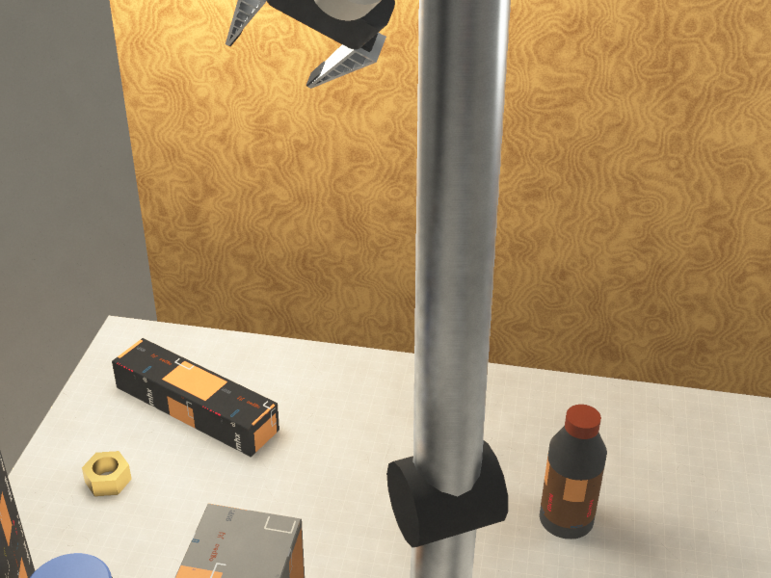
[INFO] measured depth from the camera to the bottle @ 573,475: 92.9 cm
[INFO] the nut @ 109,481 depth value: 100.2 cm
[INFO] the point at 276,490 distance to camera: 102.1 cm
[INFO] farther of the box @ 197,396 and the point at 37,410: the point at 37,410
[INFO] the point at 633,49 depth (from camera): 109.2 cm
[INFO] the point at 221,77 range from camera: 119.6 cm
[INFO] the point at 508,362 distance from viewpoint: 136.7 cm
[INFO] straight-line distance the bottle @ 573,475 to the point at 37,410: 176.2 cm
